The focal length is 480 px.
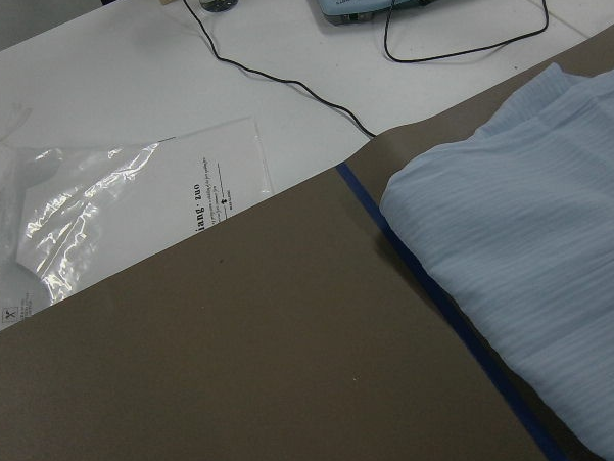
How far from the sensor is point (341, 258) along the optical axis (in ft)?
1.264

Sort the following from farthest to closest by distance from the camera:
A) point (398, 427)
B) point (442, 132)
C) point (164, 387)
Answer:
point (442, 132) > point (164, 387) > point (398, 427)

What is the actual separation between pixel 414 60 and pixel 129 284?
0.480 m

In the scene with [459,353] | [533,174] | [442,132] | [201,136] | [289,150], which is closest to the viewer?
[459,353]

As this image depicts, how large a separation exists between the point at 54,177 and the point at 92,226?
3.90 inches

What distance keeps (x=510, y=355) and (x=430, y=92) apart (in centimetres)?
40.8

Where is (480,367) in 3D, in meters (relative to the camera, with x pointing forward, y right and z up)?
(0.321, 0.118, -0.093)

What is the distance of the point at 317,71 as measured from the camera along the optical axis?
26.83 inches

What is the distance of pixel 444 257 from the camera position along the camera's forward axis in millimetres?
345

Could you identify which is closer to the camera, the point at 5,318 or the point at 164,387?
the point at 164,387

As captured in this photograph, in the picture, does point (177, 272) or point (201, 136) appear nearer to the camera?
point (177, 272)

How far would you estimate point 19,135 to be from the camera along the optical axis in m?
0.723

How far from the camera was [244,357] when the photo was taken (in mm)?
352

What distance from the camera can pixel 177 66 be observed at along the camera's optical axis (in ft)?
2.458

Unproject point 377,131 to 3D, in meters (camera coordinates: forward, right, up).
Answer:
(0.596, 0.088, 0.124)

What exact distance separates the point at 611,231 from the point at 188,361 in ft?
1.064

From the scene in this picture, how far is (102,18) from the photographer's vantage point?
2.865 feet

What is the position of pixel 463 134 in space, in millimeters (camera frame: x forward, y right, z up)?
(438, 144, 89)

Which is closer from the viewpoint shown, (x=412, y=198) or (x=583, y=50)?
(x=412, y=198)

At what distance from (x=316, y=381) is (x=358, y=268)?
95 millimetres

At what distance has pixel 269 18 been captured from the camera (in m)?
0.776

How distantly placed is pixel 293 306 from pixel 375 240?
0.086 metres

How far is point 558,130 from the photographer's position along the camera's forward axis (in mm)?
417
